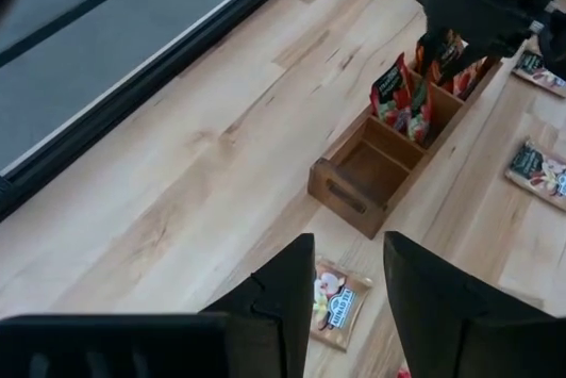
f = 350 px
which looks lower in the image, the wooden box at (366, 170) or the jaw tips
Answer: the jaw tips
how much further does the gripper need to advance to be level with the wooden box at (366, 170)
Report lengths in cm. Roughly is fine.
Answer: 24
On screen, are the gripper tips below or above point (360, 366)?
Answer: above
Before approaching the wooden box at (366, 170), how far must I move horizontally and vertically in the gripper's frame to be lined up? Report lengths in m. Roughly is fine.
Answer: 0.04 right / 0.05 down
